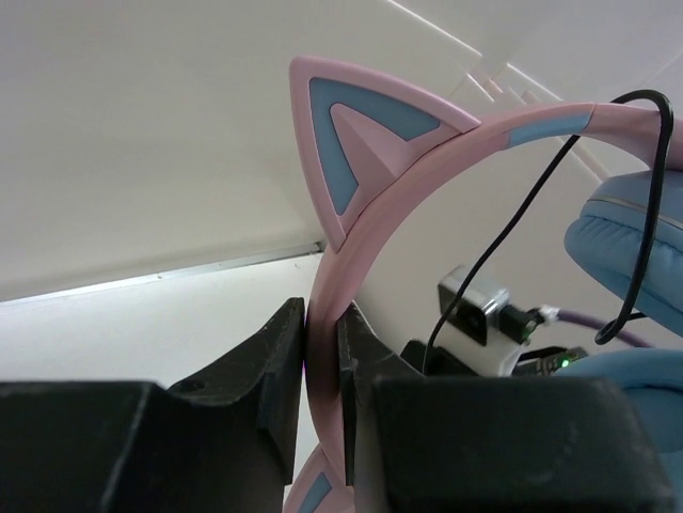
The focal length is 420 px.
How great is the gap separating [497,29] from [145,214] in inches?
24.76

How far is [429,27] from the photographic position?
0.585m

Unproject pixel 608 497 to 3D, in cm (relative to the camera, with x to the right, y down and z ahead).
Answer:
(1.9, 1.7, 2.9)

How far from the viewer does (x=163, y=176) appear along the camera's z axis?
21.54 inches

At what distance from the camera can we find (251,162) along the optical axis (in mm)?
626

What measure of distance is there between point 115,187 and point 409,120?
1.658 ft

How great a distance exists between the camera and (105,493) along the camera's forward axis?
0.028m

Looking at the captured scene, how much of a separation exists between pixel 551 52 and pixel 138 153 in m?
0.755

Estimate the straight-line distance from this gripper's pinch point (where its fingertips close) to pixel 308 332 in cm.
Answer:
2.1

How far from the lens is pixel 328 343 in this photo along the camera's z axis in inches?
5.07

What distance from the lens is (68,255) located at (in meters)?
0.576

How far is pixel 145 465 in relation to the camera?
0.032 metres

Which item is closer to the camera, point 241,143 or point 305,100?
point 305,100

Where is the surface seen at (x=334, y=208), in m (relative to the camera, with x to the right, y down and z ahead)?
(-0.003, -0.016, 0.123)

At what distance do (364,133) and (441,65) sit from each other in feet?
2.151

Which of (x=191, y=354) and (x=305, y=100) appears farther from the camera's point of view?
(x=191, y=354)

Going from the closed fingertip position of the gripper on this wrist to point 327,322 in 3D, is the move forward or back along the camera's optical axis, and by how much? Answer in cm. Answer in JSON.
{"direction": "back", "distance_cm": 2.2}

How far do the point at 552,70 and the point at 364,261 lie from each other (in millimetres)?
877

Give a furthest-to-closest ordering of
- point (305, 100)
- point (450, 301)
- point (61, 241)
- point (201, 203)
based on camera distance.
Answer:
point (201, 203) > point (61, 241) > point (450, 301) > point (305, 100)

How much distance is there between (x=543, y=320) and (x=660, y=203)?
0.156 metres

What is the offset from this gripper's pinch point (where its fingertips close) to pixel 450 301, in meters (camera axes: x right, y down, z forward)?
(0.078, 0.011, 0.135)

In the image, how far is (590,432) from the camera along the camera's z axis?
32 millimetres

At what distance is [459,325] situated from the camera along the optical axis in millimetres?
287

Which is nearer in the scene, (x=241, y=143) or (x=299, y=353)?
(x=299, y=353)

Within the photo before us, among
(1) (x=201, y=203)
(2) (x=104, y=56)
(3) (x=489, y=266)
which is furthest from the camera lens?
(3) (x=489, y=266)

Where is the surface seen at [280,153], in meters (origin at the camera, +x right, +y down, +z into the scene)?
(-0.100, -0.170, 0.649)

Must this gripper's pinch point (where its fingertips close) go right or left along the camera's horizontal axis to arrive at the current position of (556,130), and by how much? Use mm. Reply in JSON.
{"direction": "right", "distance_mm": 68}
